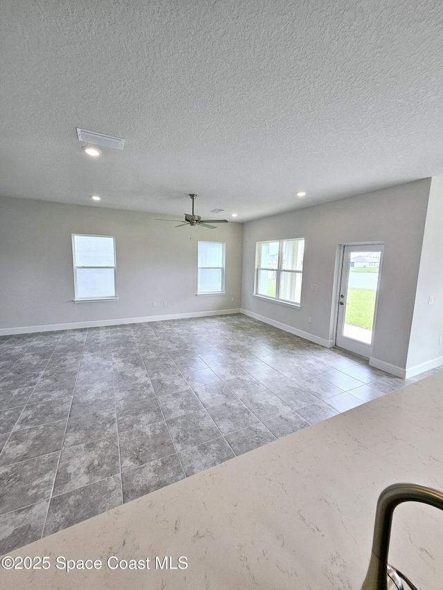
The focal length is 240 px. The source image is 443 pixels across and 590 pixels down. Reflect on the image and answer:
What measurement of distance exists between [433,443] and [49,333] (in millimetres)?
6111

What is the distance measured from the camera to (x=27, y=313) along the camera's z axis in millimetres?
5055

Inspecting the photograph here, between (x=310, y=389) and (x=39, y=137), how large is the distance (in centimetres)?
401

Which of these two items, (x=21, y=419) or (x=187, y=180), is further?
(x=187, y=180)

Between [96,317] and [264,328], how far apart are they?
3.96 m

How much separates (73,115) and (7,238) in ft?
13.4

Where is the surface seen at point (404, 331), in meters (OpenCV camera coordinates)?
(2.56, 0.51, 3.42)

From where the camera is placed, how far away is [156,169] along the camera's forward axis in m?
3.08

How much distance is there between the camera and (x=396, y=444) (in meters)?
0.91

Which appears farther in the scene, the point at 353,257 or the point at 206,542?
the point at 353,257

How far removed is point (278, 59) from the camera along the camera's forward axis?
140 centimetres

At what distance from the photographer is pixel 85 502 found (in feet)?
5.49

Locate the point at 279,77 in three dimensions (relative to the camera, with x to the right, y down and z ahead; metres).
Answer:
(0.36, -1.36, 1.52)

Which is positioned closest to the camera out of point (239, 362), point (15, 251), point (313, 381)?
point (313, 381)

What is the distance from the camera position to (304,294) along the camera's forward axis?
5.20 m

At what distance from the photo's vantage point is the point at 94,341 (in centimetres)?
473

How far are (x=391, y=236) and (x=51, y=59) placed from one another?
4084 millimetres

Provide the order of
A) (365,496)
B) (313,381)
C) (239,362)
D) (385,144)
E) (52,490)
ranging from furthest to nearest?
1. (239,362)
2. (313,381)
3. (385,144)
4. (52,490)
5. (365,496)

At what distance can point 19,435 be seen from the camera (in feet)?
7.40

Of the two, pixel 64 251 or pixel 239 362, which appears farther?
pixel 64 251

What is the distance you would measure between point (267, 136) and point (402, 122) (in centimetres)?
106

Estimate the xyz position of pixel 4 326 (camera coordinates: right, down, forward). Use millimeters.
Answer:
(-4346, 638, 4898)

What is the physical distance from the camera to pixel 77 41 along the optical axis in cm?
133
